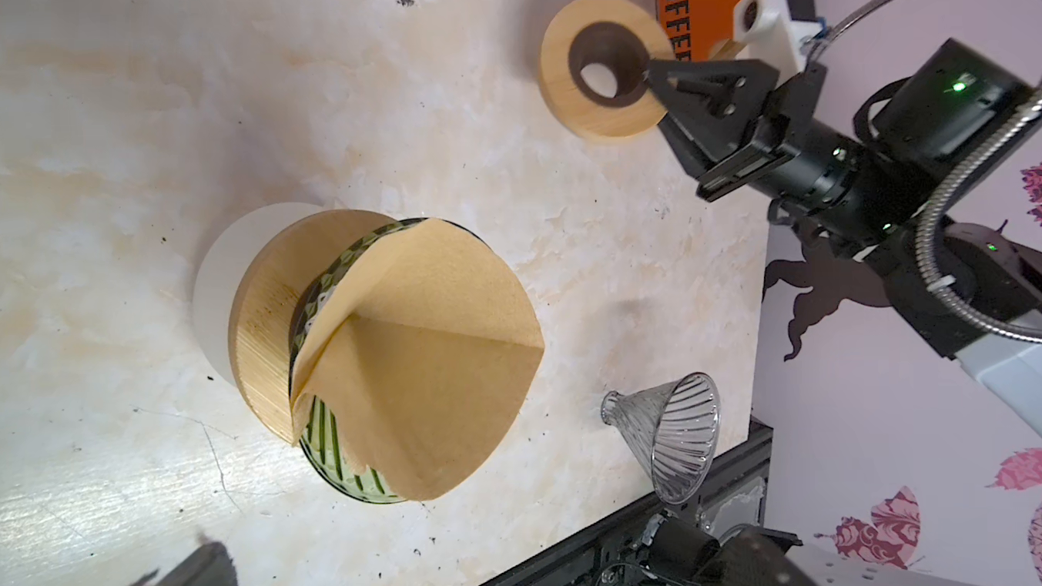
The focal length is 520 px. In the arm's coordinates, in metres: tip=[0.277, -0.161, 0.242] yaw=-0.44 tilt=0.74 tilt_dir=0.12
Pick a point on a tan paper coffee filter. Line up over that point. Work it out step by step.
Tan paper coffee filter: at (420, 353)
Going straight down, the gripper lands at: (314, 443)
Gap right in the image ≈ 0.064 m
Gap up in the image ≈ 0.009 m
Image right, in the arm's axes = (cos(yaw), sin(yaw)) = (cos(-0.44), sin(-0.44)) = (0.905, -0.426)
Image up, in the arm's axes = (-sin(yaw), cos(yaw)) = (0.426, 0.905)
Move = gap right * image right + gap up * image up = 0.064 * (0.905, -0.426) + 0.009 * (0.426, 0.905) = (0.062, -0.019) m
Target = tip + move = (0.277, -0.161) + (0.062, -0.019) = (0.339, -0.180) m
Distance to move = sqrt(0.062^2 + (-0.019)^2) = 0.065 m
Lined up before the move (within 0.02 m)? 0.065 >= 0.02, so no
